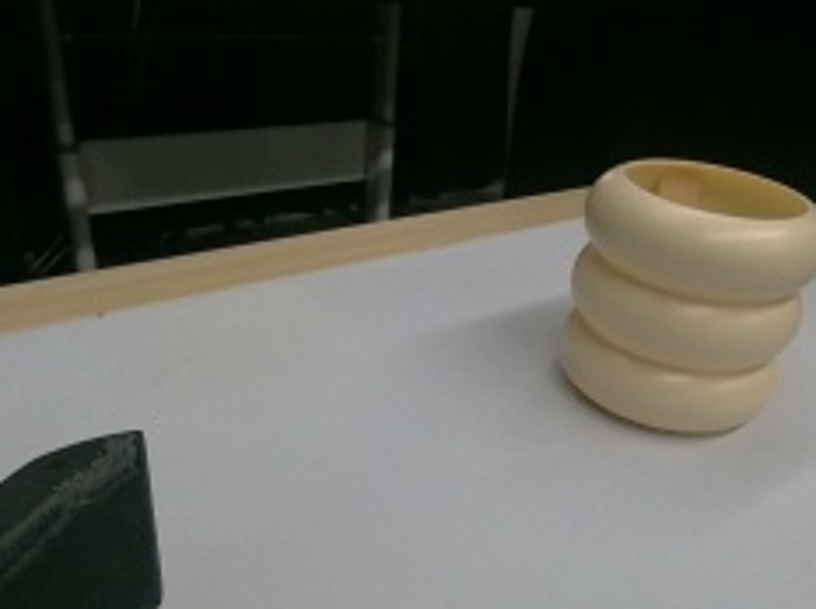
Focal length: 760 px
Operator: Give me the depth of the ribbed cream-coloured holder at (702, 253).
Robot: About 0.291 m
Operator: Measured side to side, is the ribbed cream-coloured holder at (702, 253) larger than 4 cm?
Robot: Yep
